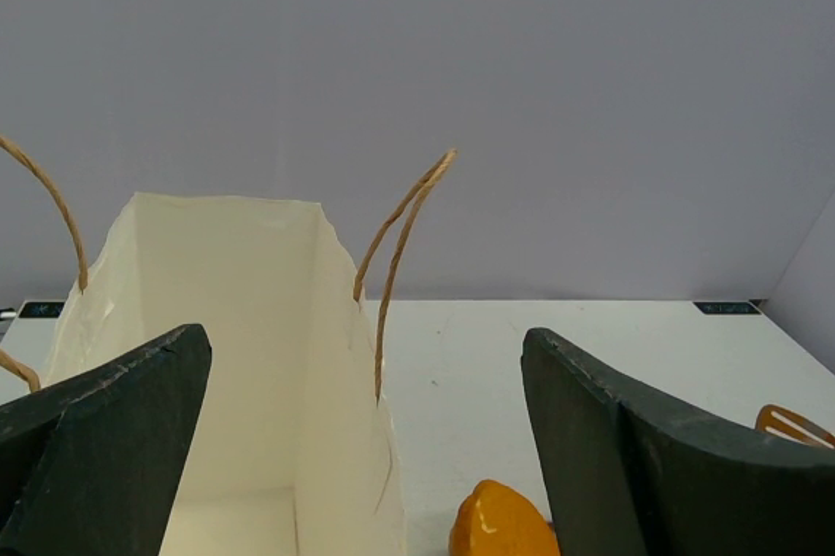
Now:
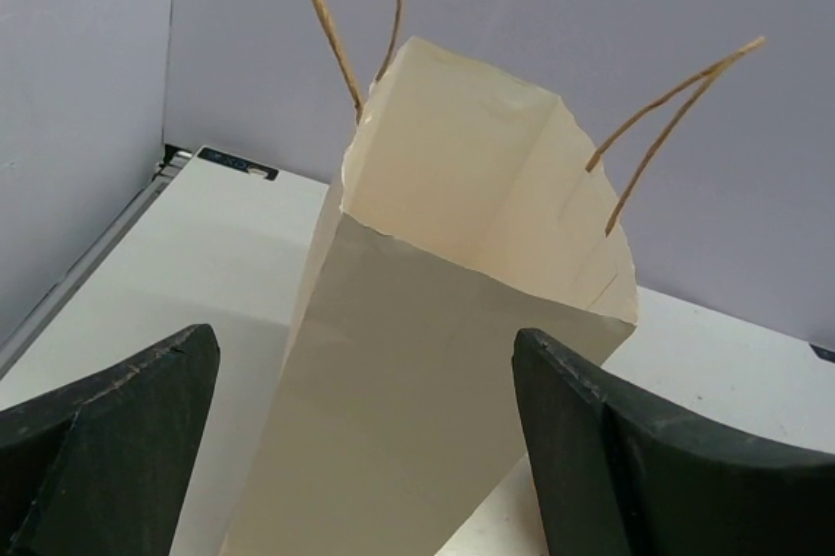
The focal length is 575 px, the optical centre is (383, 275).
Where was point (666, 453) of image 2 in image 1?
on the gripper
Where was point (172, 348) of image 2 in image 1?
on the gripper
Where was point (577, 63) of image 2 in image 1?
[378, 115]
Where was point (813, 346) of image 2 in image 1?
[697, 303]
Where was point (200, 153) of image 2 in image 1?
[23, 311]
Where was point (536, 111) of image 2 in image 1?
[303, 224]
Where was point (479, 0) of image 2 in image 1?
[257, 82]
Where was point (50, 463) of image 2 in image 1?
on the gripper
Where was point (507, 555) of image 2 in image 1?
out of view
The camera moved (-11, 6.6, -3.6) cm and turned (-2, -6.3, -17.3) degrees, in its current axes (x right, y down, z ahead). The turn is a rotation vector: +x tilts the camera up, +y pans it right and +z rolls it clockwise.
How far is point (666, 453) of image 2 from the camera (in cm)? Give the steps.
Same point in image 1: it moves with the camera, so can't triangulate
Depth ≈ 7.0 cm
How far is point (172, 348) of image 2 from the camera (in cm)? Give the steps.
Same point in image 1: it moves with the camera, so can't triangulate
Depth ≈ 12.0 cm
